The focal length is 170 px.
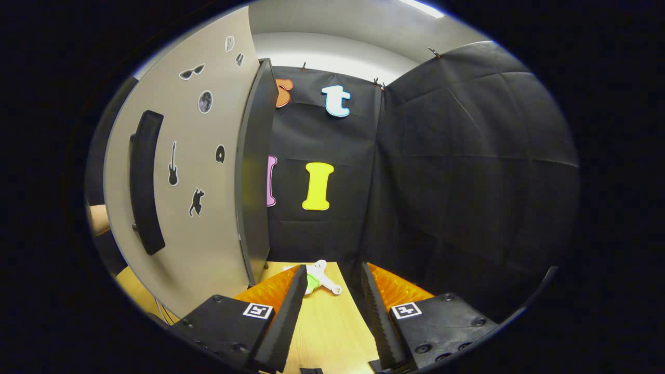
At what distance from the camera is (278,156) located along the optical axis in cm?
80.5

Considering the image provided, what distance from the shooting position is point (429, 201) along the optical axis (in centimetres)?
56.6

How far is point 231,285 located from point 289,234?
0.623 m

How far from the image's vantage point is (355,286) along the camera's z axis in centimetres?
98.8

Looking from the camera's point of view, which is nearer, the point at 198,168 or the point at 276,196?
the point at 198,168

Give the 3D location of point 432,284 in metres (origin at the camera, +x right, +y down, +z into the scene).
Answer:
(0.390, 0.420, 0.471)

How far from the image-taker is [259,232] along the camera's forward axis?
55.0 cm

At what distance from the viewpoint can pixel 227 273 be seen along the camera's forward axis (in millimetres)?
271

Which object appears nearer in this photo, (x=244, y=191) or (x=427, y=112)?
(x=244, y=191)

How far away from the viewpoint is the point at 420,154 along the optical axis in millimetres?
620

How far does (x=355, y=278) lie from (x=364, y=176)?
788 millimetres

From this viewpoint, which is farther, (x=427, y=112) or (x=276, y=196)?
(x=276, y=196)

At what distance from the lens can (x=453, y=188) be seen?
1.525 ft

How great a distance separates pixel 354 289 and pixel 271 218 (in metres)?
0.782

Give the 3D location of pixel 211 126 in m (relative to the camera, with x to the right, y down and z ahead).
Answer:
(-0.210, -0.126, 0.207)

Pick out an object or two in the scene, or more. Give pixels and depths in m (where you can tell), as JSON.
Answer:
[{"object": "long black handle", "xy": [145, 181]}, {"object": "wooden table", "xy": [332, 327]}, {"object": "cabinet door", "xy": [202, 171], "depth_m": 0.208}]

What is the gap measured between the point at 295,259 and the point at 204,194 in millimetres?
839

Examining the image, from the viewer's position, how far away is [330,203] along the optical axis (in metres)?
0.930
